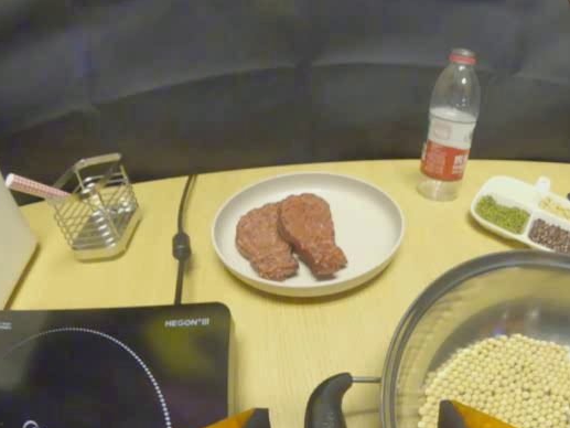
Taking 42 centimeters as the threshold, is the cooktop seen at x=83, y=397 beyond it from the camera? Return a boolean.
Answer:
false
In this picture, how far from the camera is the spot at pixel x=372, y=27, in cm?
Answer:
~43.0 centimeters
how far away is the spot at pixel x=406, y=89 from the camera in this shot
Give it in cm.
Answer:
~49.0 centimeters
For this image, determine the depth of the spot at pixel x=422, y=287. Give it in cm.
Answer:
~32.0 centimeters
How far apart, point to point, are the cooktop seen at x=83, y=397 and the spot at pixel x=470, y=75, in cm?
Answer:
~52.1 centimeters
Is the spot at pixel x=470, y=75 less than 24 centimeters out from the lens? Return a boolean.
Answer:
false
